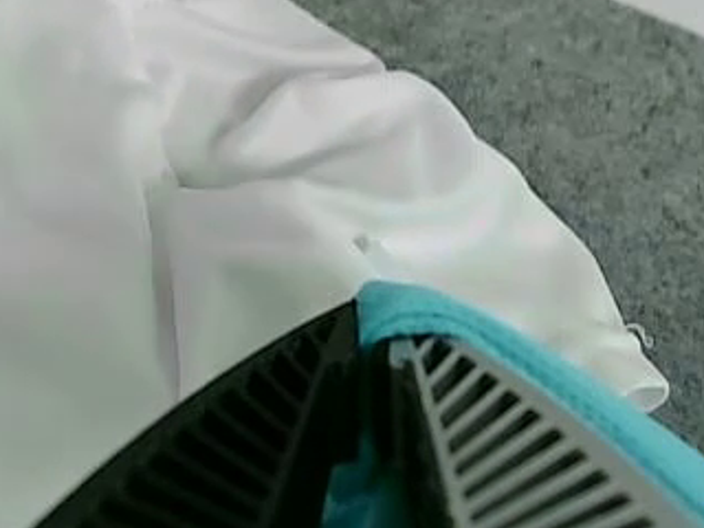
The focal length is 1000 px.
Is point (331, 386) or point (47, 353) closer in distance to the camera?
point (331, 386)

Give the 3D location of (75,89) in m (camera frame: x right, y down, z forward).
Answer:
(-0.061, -0.039, 0.223)

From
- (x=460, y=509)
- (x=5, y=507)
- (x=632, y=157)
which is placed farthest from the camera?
(x=632, y=157)

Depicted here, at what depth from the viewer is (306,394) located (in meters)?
0.114

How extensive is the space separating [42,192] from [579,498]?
151mm

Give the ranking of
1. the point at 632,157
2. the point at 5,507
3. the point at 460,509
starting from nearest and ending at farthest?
the point at 460,509
the point at 5,507
the point at 632,157

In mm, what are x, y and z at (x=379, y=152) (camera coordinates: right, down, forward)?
(6, -26, 230)

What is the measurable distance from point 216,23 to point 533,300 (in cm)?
10.2

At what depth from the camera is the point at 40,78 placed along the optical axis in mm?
223

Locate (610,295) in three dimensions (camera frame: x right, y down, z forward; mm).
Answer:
(60, 7, 232)

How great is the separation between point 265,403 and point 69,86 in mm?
134

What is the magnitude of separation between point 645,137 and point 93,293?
14.3cm

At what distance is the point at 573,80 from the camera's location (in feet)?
0.845

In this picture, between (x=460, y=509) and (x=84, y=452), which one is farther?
(x=84, y=452)

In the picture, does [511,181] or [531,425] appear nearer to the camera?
[531,425]

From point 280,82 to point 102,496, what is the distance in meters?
0.155

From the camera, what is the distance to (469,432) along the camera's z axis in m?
0.104

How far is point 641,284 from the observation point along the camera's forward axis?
23.6cm

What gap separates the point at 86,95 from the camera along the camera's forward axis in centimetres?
22.3

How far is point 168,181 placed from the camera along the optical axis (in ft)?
0.719

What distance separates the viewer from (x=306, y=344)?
12.4 cm

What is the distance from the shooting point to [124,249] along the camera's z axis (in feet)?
0.688

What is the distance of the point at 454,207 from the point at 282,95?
4.8cm
